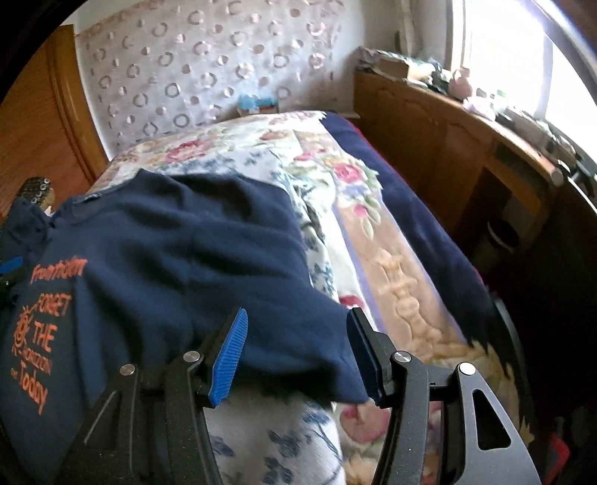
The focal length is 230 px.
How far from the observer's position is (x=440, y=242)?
0.464 metres

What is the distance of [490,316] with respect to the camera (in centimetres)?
33.1

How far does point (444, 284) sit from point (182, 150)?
117.7 cm

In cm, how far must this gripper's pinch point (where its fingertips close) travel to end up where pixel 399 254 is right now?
38.4

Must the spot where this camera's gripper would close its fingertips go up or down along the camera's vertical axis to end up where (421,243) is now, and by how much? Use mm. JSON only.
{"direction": "up", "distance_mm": 64}

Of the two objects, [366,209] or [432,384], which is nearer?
[432,384]

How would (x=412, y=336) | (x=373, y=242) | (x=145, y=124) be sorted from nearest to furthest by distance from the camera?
(x=412, y=336) < (x=373, y=242) < (x=145, y=124)

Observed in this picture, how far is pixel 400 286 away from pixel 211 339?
385mm

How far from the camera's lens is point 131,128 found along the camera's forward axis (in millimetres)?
1444

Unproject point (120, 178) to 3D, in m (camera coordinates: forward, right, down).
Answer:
(0.825, -0.851, -0.367)

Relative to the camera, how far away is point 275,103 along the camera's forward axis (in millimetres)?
1503

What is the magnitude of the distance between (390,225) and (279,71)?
1744 millimetres

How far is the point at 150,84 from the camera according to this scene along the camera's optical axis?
1214 mm

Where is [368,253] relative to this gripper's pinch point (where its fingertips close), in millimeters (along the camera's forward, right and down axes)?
(321, 141, -41)

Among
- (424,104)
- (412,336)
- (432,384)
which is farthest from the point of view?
(424,104)

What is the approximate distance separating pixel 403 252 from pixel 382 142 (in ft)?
4.610

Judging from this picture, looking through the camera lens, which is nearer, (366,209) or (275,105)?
(366,209)

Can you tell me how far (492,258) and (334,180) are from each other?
95.0cm

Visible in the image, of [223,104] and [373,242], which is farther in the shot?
[223,104]

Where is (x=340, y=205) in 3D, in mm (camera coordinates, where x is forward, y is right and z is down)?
(555, 106, -123)

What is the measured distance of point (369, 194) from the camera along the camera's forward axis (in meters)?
0.584

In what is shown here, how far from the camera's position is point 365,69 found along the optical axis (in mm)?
1385

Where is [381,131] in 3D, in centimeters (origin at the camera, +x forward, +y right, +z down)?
(145.9, 62.8, -92.2)

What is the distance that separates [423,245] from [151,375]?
0.525 meters

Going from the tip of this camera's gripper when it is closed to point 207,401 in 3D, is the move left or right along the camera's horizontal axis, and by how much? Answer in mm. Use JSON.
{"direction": "left", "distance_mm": 30}

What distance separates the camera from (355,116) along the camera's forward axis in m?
1.694

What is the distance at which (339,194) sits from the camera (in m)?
0.585
